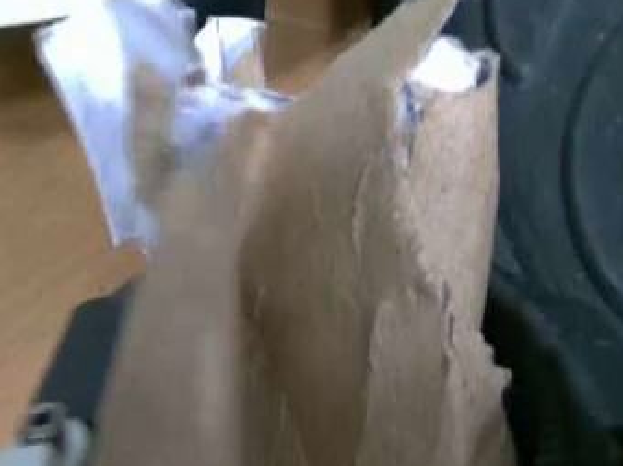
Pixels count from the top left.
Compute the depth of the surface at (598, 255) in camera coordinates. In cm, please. I'd estimate 14.4 centimeters.
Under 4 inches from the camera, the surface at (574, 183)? no
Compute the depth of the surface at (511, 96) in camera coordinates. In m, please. It's about 0.162 meters away.
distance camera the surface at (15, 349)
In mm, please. It's about 173 millimeters away.
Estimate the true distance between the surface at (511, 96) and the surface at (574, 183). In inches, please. Close to 0.9 inches.
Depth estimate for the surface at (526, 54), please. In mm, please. 166 millimeters from the camera.
